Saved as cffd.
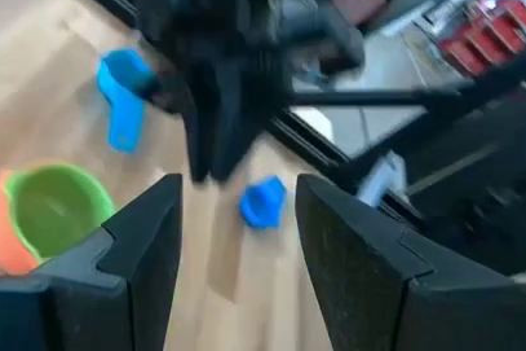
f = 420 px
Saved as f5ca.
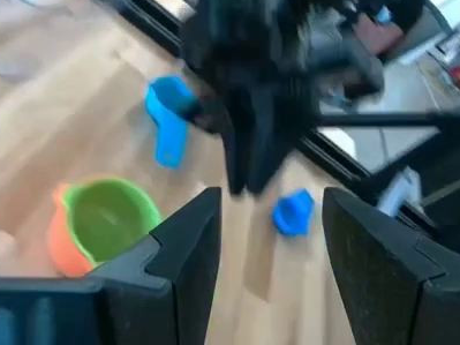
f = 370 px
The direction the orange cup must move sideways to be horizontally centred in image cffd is right.
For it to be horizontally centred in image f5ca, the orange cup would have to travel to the right.
